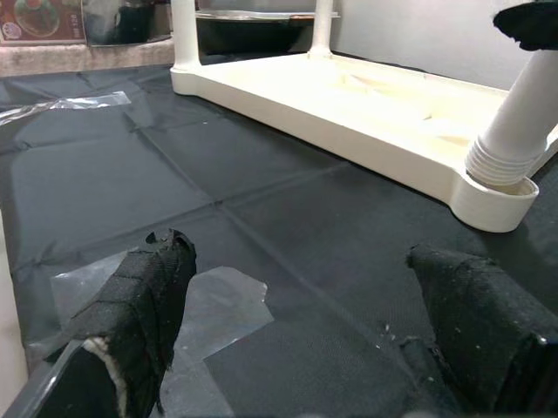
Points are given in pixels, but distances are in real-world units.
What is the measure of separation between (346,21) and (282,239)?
667 mm

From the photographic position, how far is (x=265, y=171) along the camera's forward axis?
301 millimetres

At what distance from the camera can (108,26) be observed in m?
0.710

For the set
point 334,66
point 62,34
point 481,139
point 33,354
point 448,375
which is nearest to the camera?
point 448,375

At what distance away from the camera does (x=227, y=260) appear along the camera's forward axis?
0.676 ft

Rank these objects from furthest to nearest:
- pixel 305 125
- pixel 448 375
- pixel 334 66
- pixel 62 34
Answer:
pixel 62 34 → pixel 334 66 → pixel 305 125 → pixel 448 375

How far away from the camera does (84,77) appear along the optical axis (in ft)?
1.657

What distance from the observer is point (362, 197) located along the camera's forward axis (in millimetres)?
275

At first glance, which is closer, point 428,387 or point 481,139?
point 428,387

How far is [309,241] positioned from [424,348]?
0.439 feet

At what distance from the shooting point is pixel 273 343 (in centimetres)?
16.2

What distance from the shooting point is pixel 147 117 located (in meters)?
0.388

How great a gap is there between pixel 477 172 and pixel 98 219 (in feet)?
0.844

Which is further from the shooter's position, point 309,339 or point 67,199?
point 67,199

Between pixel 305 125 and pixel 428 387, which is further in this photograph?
pixel 305 125

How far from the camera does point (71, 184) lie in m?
0.269

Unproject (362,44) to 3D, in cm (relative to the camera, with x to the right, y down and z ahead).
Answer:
(16.7, -33.9, 73.2)

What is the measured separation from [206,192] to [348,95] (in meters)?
0.294

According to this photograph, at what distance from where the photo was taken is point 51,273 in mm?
192

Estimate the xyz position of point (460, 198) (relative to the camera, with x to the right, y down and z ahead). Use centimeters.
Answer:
(12.9, -0.8, 25.5)

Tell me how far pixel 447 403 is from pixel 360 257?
140 mm

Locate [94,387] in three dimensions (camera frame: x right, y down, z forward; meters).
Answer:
(-0.030, 0.029, 0.057)

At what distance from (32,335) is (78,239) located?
0.069 metres
